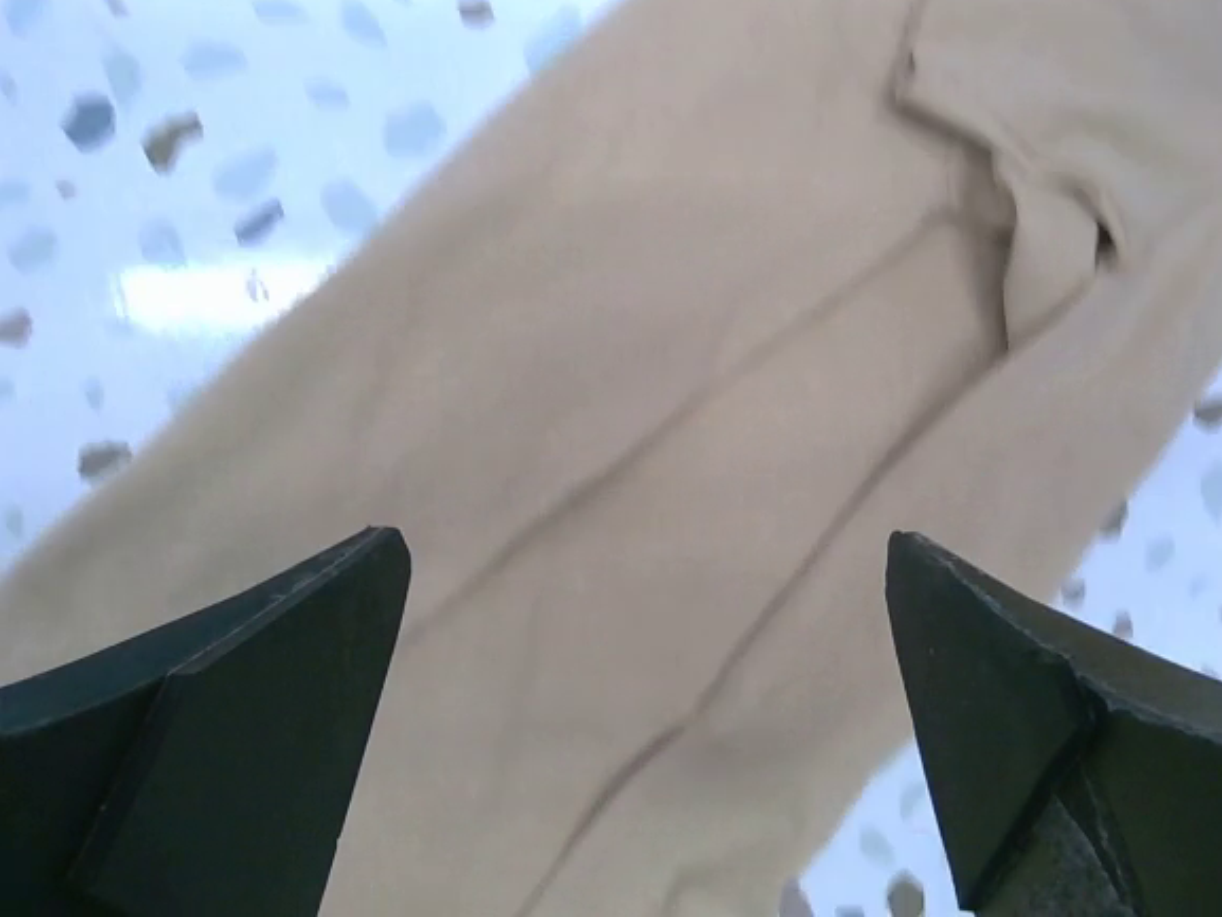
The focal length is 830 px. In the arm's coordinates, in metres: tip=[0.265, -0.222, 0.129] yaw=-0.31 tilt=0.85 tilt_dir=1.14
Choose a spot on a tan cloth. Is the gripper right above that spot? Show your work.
Tan cloth: at (668, 350)
Where the gripper would land: (606, 493)
Error right in the picture ≈ 0.019 m
Error up in the picture ≈ 0.046 m
Picture right, in the arm's axes = (cos(yaw), sin(yaw)) = (cos(-0.31), sin(-0.31)) = (0.952, -0.305)
Picture up, in the arm's axes = (-sin(yaw), cos(yaw)) = (0.305, 0.952)
Move = error right * picture right + error up * picture up = 0.019 * (0.952, -0.305) + 0.046 * (0.305, 0.952) = (0.032, 0.038) m
New position = tip + move = (0.265, -0.222) + (0.032, 0.038) = (0.297, -0.184) m
Length of the move = sqrt(0.032^2 + 0.038^2) = 0.050 m
Lined up (within 0.02 m)? 0.050 >= 0.02, so no
